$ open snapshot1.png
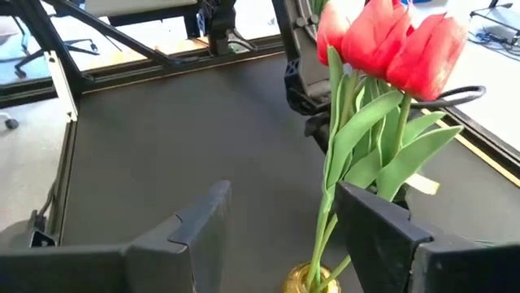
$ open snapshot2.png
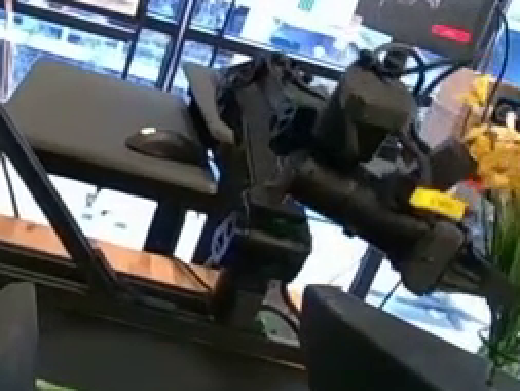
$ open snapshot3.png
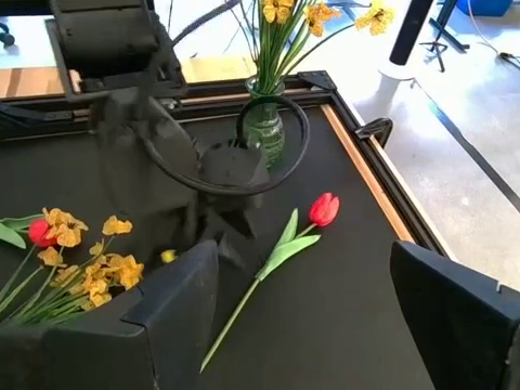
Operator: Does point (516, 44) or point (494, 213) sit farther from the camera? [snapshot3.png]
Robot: point (516, 44)
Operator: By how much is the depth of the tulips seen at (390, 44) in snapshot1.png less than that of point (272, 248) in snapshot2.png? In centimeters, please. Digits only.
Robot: 53.2
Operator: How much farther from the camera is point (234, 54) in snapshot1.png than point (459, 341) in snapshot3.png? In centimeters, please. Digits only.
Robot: 65.6
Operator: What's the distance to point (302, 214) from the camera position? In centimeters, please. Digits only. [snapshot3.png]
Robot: 48.9
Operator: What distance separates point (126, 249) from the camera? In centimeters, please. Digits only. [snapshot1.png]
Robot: 3.6
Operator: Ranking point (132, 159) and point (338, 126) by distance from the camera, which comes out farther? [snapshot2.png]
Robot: point (132, 159)
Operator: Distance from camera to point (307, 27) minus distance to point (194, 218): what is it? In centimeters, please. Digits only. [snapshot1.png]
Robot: 30.1
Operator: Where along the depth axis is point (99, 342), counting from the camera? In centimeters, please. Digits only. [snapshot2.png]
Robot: 63.3
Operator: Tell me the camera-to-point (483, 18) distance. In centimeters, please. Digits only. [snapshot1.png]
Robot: 294.2
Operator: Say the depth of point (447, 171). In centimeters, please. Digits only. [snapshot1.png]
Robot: 46.7
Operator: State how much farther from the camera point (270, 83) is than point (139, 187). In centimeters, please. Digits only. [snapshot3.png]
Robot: 20.8
